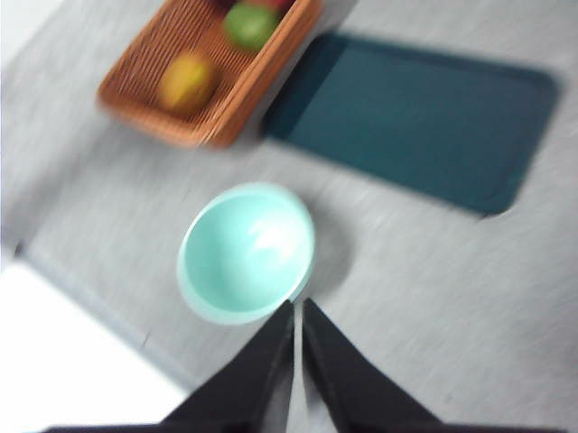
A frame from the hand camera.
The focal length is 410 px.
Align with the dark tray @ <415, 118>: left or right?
Right.
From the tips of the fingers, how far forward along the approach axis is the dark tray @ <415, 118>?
30.7cm.
